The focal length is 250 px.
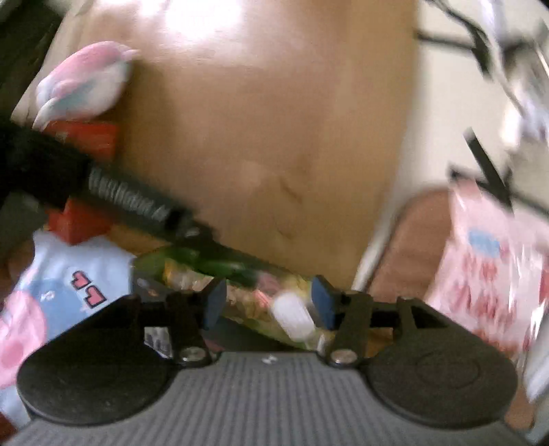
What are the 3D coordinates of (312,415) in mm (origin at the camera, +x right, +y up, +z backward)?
(8, -37, -38)

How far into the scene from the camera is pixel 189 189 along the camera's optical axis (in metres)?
0.35

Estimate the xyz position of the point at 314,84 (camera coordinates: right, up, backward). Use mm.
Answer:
(53, 156, -260)

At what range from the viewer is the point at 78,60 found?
9.42 inches

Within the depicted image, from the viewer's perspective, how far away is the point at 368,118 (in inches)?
9.83

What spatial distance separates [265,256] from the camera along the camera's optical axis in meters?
0.35

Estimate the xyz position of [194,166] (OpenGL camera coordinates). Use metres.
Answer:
(-0.102, 0.075, -0.342)

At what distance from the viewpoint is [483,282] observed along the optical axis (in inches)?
6.78

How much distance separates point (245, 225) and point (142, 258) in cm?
15.1

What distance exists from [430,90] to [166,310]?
337mm

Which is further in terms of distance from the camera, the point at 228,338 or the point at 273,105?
the point at 273,105

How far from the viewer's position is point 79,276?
0.27 m

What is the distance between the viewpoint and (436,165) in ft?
0.84

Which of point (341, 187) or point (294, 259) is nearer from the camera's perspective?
point (341, 187)

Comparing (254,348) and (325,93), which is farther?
(325,93)

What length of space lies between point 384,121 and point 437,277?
7.00 inches

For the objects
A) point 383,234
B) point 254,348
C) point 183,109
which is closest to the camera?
point 254,348

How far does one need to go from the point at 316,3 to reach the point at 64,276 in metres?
0.48

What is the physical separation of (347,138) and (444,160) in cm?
12.8

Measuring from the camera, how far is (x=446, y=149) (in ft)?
0.81

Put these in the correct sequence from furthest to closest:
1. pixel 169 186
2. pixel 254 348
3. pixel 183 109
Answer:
pixel 169 186
pixel 183 109
pixel 254 348

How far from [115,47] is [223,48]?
18.6 cm

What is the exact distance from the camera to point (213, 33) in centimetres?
28.5
